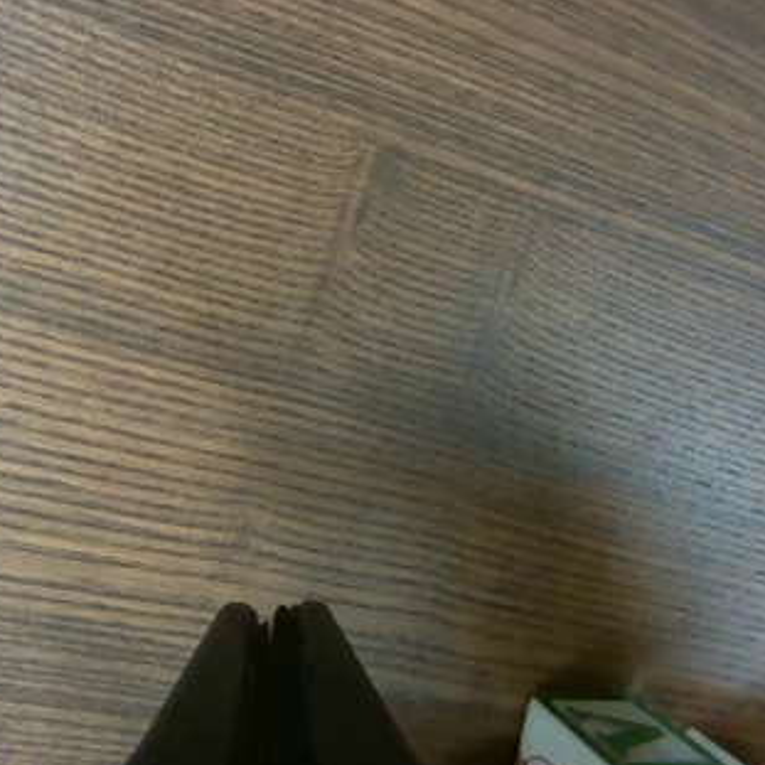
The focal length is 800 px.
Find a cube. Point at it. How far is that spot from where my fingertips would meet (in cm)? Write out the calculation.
Where the fingertips would meet: at (273, 643), depth ≈ 9.5 cm
Cube: at (603, 753), depth ≈ 15.4 cm
Forward = object depth − fingertip depth = 15.4 − 9.5 = 5.9 cm
Right of the fingertips ≈ 6.4 cm
Down from the fingertips ≈ 4.3 cm
Distance = √(forward² + right² + down²) = √(5.9² + 6.4² + 4.3²) = 9.7 cm
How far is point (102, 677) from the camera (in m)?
0.148
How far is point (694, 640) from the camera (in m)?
0.187
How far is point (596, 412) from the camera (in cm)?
17.2
